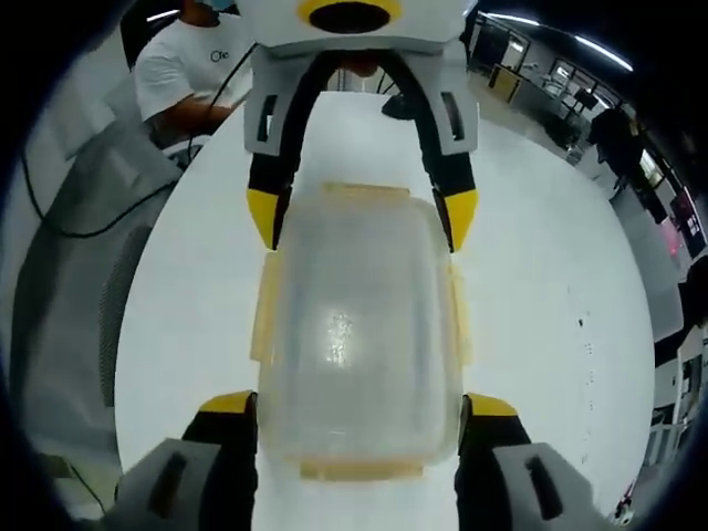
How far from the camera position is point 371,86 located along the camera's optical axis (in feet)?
5.445

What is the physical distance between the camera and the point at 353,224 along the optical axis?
0.191 meters

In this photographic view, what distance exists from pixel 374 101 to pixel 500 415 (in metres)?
0.528

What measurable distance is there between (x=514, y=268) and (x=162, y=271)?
41.1 cm

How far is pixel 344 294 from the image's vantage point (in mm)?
172

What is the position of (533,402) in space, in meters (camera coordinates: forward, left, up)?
(0.170, -0.191, -0.128)

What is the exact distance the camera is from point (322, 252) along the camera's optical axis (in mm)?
184

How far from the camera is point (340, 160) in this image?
0.909ft

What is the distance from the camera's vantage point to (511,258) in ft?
0.780

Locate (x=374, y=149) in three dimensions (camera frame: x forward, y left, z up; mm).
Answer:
(293, -28, 188)

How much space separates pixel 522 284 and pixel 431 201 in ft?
0.489

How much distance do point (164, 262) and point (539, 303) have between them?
17.49 inches

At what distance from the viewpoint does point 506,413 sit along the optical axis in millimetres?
72

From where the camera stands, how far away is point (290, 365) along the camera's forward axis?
143 mm

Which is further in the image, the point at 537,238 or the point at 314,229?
the point at 537,238

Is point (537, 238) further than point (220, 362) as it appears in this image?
Yes

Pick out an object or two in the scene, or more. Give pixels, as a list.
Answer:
- white shirt (194, 66)
- chair (77, 266)

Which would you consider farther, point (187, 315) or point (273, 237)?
point (187, 315)
